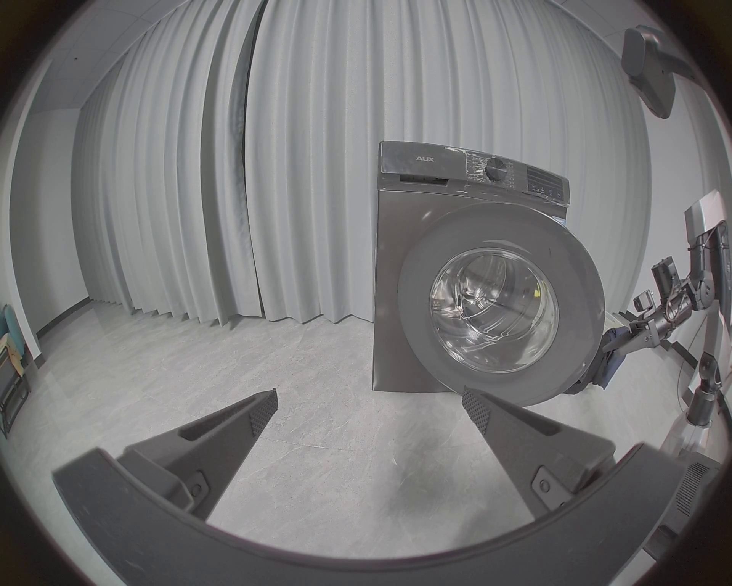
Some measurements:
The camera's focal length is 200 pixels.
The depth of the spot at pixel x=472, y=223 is 43.4 centimetres.
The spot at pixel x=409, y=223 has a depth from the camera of 47.5 centimetres.
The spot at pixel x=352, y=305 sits 120.0 centimetres from the camera.
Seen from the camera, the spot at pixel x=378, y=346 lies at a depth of 63.1 centimetres.
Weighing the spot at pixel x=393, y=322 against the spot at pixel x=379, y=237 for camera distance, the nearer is the spot at pixel x=379, y=237.
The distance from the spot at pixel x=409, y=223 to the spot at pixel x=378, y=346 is 38.6 centimetres.
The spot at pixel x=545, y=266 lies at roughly 44.7 centimetres from the camera.
